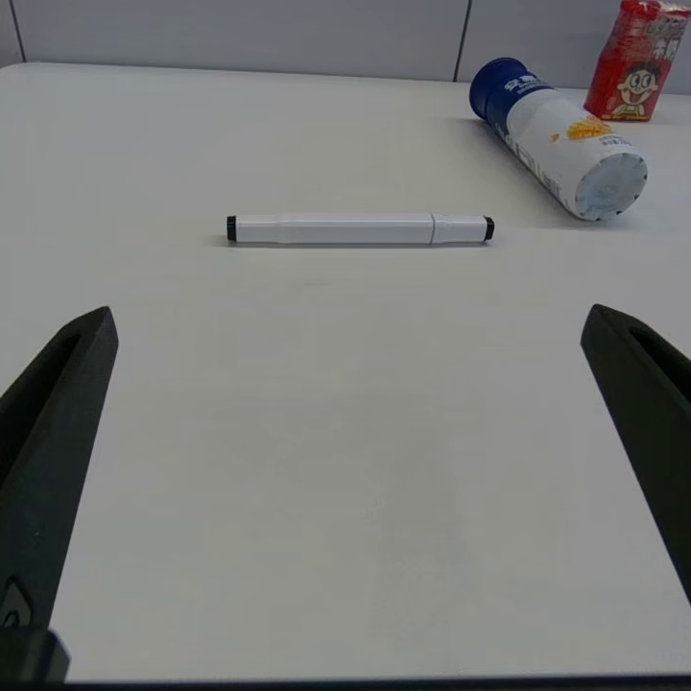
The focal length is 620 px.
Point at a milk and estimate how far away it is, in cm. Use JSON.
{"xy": [637, 59], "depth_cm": 49.1}
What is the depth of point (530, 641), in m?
0.181
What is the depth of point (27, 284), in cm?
30.3
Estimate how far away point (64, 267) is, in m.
0.315
